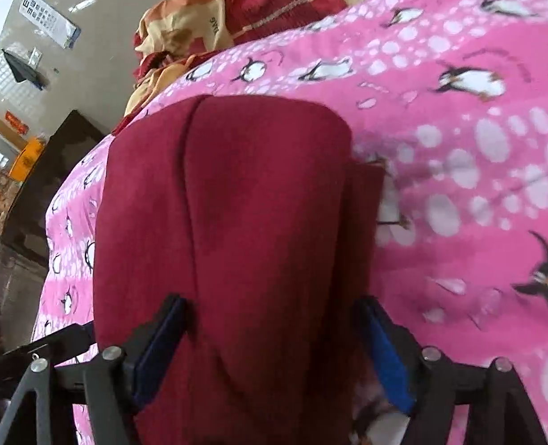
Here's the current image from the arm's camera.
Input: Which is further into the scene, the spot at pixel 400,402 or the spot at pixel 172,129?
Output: spot at pixel 172,129
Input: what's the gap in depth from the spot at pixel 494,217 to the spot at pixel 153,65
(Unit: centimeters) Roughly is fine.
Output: 40
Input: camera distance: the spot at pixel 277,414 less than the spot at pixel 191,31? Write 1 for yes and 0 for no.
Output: 1
